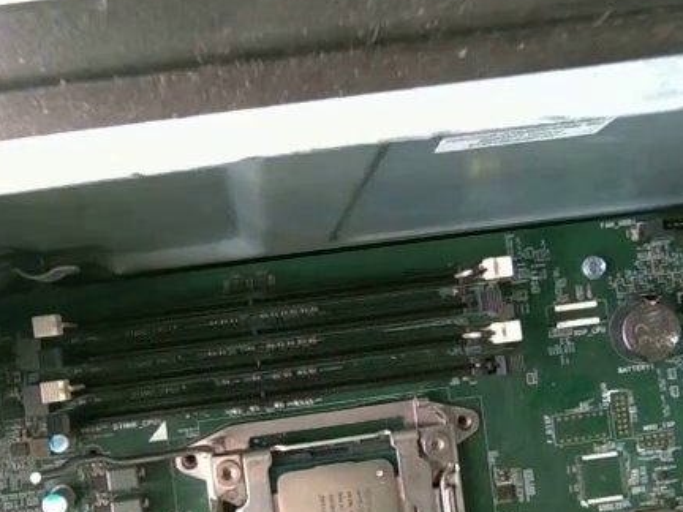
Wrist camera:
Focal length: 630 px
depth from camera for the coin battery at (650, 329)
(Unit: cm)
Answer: 20.9 centimetres.
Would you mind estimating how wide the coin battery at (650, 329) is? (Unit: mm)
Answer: 23 millimetres.
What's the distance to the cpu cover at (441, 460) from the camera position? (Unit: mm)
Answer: 208 millimetres.
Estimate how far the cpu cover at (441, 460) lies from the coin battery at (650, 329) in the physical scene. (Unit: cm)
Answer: 8.4 centimetres.
